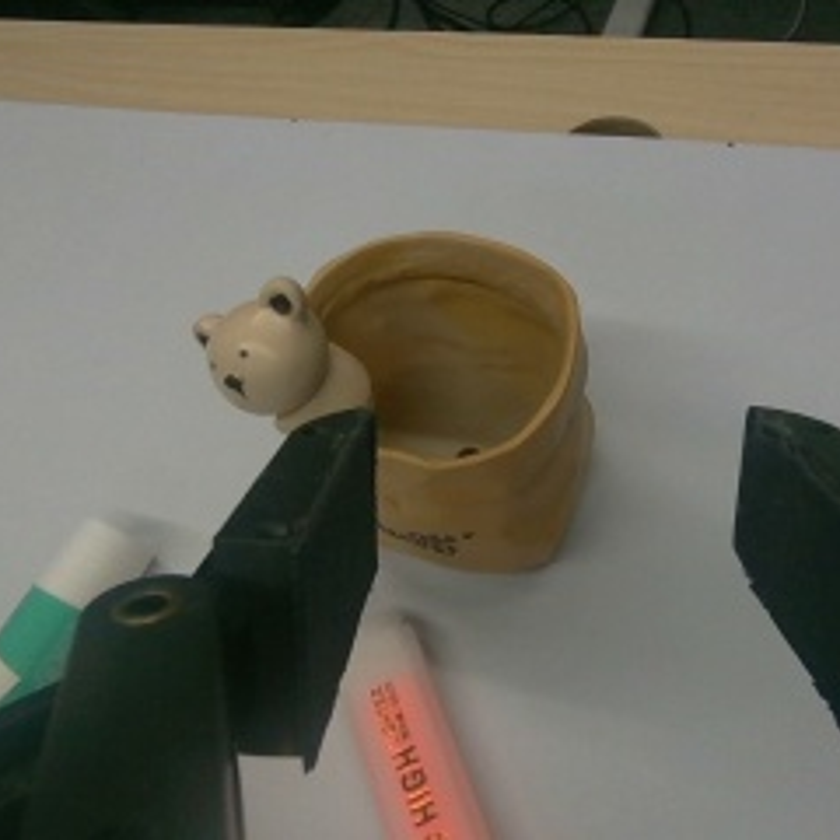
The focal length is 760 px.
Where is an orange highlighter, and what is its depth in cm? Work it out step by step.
Location: (418, 743)
Endpoints: (361, 751), (446, 719)
Size in pixels = √((446 - 361)² + (751 - 719)²) = 91 px
Real size ≈ 2.4 cm
Distance = focal length × real size / size in pixels = 760 × 2.4 / 91 = 20.0 cm
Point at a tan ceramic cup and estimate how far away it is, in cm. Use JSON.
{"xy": [470, 404], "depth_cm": 23.9}
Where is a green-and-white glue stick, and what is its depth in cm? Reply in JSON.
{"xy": [40, 621], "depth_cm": 22.2}
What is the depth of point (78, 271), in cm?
33.2
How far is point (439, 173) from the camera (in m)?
0.323
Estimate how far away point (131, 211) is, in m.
0.346
